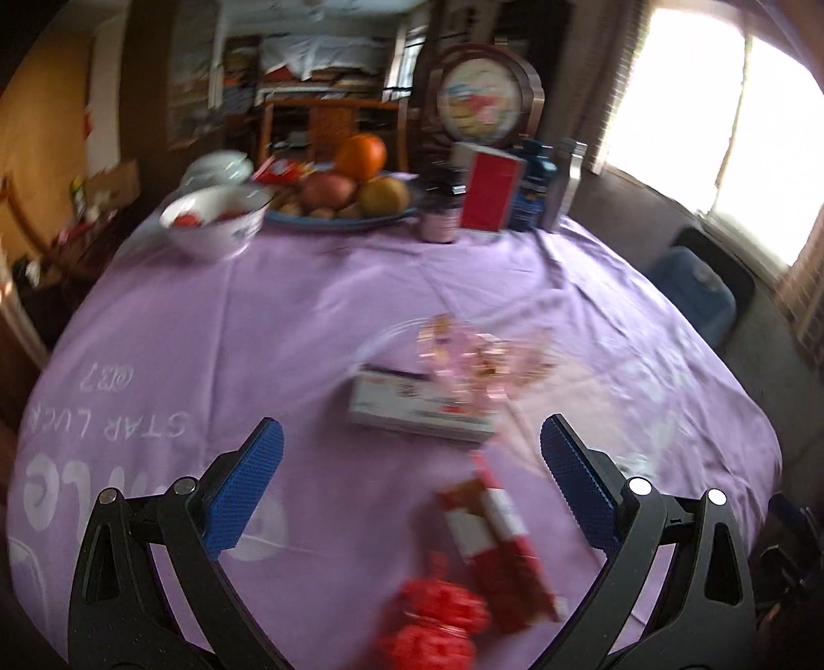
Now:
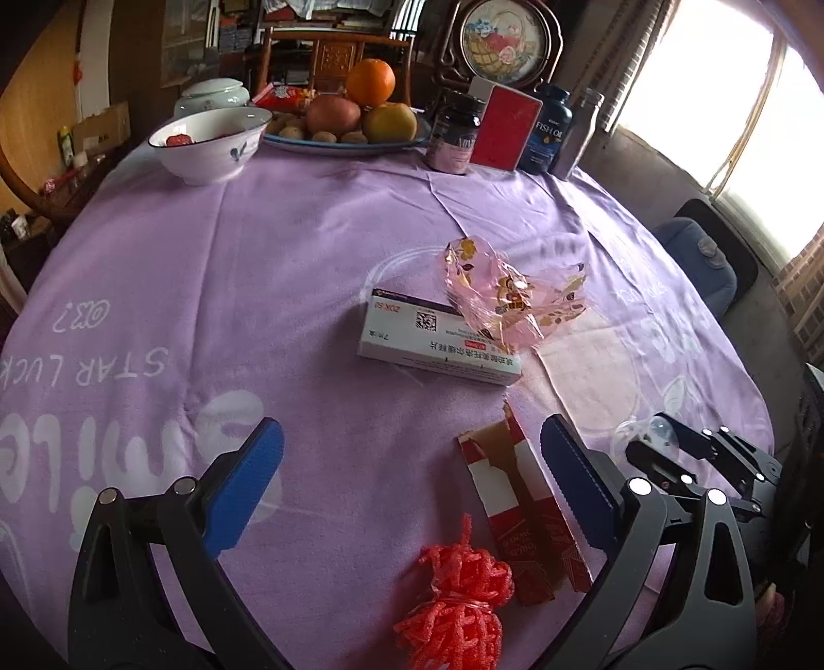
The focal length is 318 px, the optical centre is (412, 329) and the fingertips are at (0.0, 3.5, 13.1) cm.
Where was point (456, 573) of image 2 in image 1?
[429, 601]
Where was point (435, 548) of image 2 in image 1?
[413, 581]
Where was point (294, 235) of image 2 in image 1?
[295, 313]
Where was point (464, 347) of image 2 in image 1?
[442, 412]
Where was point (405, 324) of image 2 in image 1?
[389, 395]
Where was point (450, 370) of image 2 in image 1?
[431, 432]
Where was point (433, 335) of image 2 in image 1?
[414, 403]
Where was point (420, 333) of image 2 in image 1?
[403, 401]
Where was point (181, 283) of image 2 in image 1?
[197, 355]
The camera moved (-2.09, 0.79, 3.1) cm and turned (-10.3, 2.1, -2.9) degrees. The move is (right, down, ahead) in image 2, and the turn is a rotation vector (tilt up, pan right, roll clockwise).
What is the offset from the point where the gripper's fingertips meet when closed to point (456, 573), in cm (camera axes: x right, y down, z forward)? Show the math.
Same point in image 1: (429, 601)
Lens distortion: too large to triangulate
Depth: about 10.5 cm
Right of the camera: about 1.9 cm
Down from the camera: about 10.4 cm
Offset = (right, down, depth) - fingertips = (1.9, 10.4, 10.5) - (0.0, 3.5, 13.1) = (1.9, 6.9, -2.6) cm
Between the fingers? no
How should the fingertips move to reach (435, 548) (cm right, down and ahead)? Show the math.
Same point in image 1: (413, 581)
Lens distortion: too large to triangulate
Depth: about 12.1 cm
Right of the camera: about 1.1 cm
Down from the camera: about 10.1 cm
Offset = (right, down, depth) - fingertips = (1.1, 10.1, 12.1) - (0.0, 3.5, 13.1) = (1.1, 6.6, -1.0) cm
Between the fingers? no
